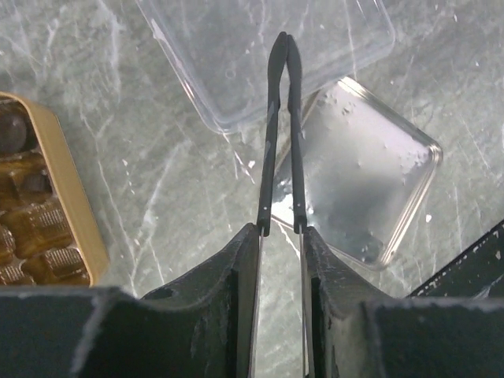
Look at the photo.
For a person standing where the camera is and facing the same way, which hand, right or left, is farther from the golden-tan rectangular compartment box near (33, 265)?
right
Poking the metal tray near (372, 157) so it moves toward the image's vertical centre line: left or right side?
right
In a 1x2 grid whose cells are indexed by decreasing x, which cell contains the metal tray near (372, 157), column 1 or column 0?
column 0
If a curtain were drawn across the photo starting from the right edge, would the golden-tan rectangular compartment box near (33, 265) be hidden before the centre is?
no
